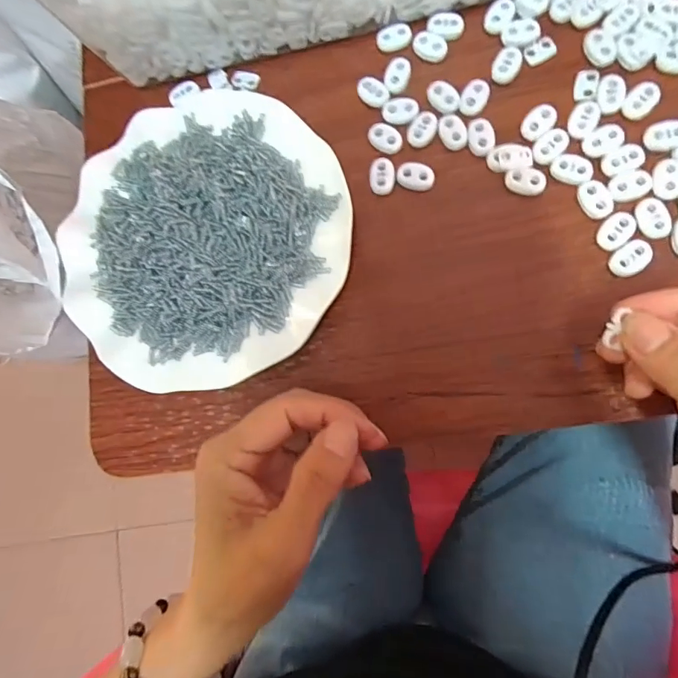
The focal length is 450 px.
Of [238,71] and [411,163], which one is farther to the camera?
[238,71]

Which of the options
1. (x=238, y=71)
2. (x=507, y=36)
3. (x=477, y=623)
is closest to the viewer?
(x=507, y=36)

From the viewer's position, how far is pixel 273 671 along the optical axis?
0.33 metres

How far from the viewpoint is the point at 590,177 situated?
25.8cm

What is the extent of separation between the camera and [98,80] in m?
0.35

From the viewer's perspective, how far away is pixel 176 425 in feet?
0.93

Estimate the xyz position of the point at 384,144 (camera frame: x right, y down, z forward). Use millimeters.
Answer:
(29, -123, 283)

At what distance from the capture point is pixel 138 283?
0.28 meters

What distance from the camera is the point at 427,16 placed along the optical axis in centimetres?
29.2

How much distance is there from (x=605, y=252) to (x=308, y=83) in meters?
0.22

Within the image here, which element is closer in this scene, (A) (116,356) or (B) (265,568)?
(B) (265,568)

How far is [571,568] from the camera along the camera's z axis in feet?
1.08

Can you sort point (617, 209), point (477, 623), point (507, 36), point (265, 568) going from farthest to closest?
point (477, 623), point (507, 36), point (617, 209), point (265, 568)

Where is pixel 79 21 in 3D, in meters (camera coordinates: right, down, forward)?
(-0.159, -0.194, 0.274)

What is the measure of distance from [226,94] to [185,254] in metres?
0.11

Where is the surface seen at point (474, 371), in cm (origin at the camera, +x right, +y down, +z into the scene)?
(8.0, 1.9, 26.2)

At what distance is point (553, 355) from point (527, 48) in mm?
192

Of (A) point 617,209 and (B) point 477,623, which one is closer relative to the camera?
(A) point 617,209

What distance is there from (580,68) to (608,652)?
1.288 feet

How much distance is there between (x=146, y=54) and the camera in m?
0.30

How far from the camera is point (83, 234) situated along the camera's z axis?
0.29m

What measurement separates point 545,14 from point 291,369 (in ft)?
0.90

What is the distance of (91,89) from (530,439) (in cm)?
43.7
